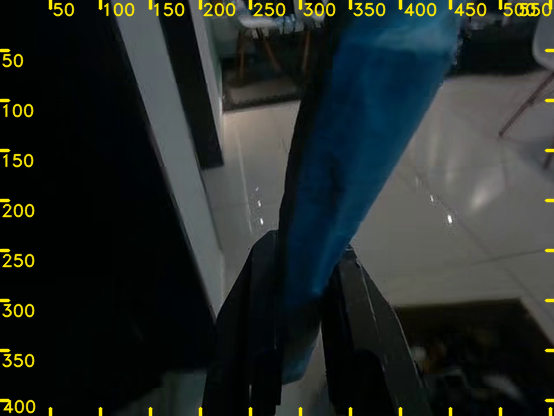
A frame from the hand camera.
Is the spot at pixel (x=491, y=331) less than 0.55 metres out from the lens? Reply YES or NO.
NO
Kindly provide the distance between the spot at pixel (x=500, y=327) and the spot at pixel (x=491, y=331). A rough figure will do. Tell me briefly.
Somewhere around 0.02 metres.
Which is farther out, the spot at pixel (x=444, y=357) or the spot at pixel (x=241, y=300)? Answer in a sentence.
That would be the spot at pixel (x=444, y=357).
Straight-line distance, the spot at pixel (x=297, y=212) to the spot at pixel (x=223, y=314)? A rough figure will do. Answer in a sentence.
It comes to 0.03 metres.
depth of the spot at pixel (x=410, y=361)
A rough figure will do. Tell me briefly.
Roughly 0.07 metres from the viewpoint.
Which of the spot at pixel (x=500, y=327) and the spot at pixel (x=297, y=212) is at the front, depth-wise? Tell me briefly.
The spot at pixel (x=297, y=212), it seems.
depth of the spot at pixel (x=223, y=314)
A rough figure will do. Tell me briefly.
0.07 metres.
